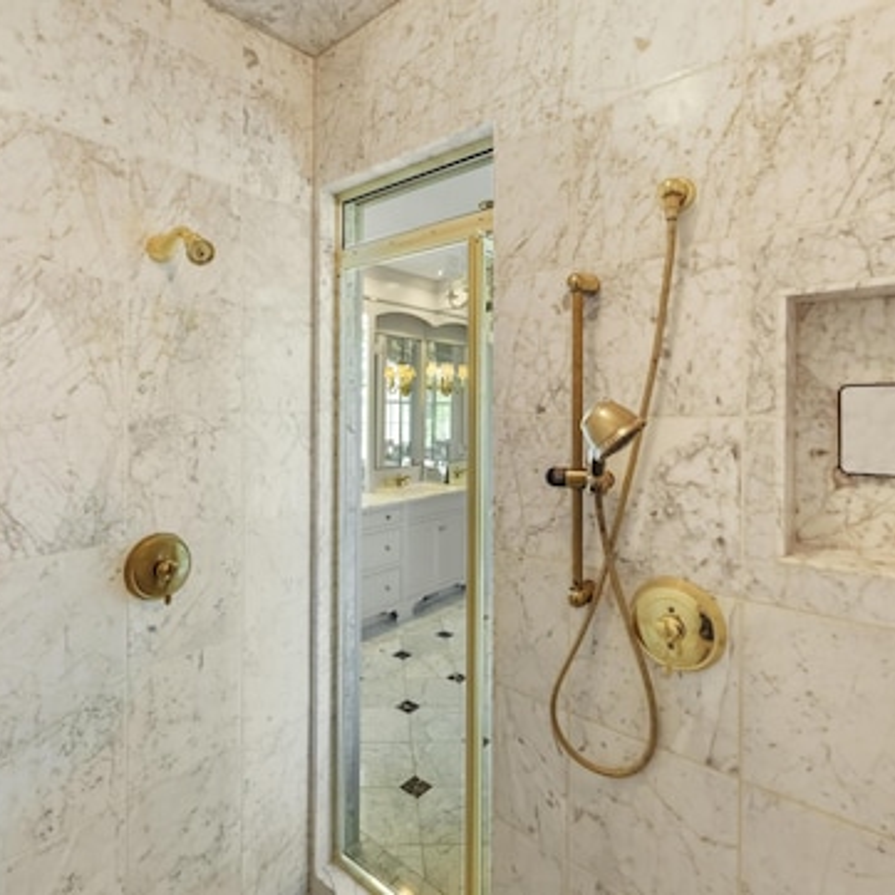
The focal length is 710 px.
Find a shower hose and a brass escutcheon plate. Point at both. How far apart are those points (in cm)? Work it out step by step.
Shower hose: pixel (611, 559), depth ≈ 127.2 cm
Brass escutcheon plate: pixel (680, 623), depth ≈ 122.1 cm
Offset across the image ≈ 14.8 cm
Depth offset = 127.2 − 122.1 = 5.1 cm
Distance = √(offset across the image² + depth offset²) = √(14.8² + 5.1²) = 15.7 cm
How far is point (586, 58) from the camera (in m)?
1.347
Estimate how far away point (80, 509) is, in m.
1.459
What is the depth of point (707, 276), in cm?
120.2
